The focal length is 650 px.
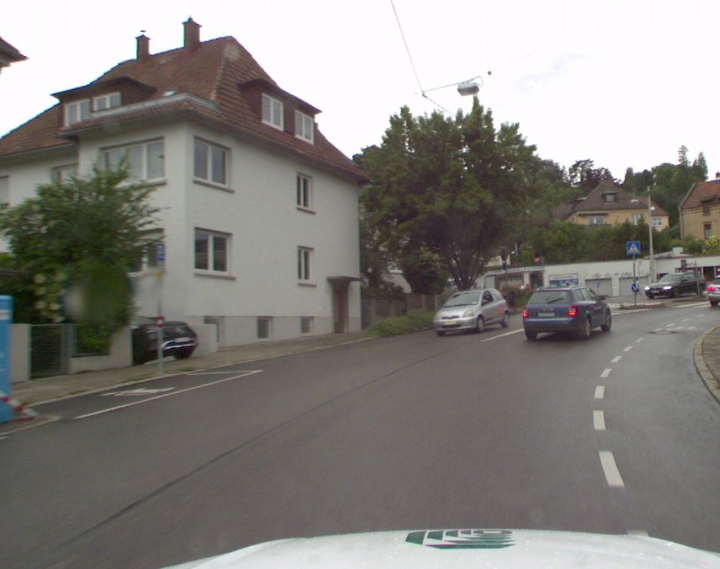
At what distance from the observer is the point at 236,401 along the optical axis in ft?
32.8

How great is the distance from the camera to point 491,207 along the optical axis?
101 ft

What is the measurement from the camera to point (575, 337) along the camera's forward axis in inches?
666

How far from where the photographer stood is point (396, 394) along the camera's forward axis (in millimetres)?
9404

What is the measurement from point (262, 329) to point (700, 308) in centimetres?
1814

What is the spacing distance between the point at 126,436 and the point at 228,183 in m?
16.6

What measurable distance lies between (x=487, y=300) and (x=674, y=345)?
8.43 metres

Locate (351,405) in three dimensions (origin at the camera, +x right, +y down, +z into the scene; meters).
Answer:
(-0.04, 1.57, 8.59)

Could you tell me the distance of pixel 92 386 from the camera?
13.6 m

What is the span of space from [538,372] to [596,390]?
2.10 meters

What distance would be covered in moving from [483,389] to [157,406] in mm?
4912

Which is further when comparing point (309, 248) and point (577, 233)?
point (577, 233)

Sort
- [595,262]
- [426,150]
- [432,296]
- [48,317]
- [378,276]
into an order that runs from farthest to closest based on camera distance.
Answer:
[595,262] > [432,296] > [378,276] > [426,150] > [48,317]

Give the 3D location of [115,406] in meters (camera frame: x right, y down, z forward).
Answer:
(-3.67, 1.87, 10.75)

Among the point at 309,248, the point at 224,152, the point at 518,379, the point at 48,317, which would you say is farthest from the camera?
the point at 309,248

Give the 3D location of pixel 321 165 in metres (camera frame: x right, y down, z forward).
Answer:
(-1.39, -5.06, 28.40)

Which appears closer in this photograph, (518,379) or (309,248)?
(518,379)

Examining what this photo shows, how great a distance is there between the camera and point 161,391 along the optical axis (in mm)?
12182

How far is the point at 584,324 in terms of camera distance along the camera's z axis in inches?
648

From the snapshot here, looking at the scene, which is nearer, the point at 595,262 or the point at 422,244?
the point at 422,244

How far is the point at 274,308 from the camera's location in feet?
82.5

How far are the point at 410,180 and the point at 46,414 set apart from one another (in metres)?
23.6

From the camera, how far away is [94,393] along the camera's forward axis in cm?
1280
